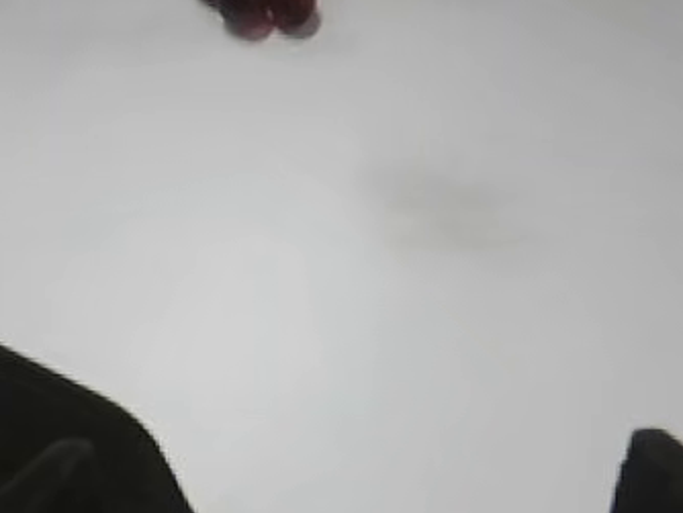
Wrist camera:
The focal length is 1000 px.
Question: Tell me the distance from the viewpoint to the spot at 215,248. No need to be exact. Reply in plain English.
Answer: In this image, the depth of the spot at 215,248 is roughly 347 mm.

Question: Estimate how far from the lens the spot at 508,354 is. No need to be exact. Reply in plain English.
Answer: From where the picture was taken, the spot at 508,354 is about 328 mm away.

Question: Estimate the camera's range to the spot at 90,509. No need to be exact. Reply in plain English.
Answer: From the viewpoint of this photo, the spot at 90,509 is 112 mm away.

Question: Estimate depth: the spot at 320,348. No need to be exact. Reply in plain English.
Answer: From where the picture was taken, the spot at 320,348 is about 331 mm away.

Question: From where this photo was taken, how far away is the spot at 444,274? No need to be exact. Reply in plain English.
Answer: The spot at 444,274 has a depth from the camera of 340 mm.

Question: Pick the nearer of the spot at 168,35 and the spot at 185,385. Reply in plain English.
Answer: When the spot at 168,35 and the spot at 185,385 are compared by distance to the camera, the closer is the spot at 185,385.

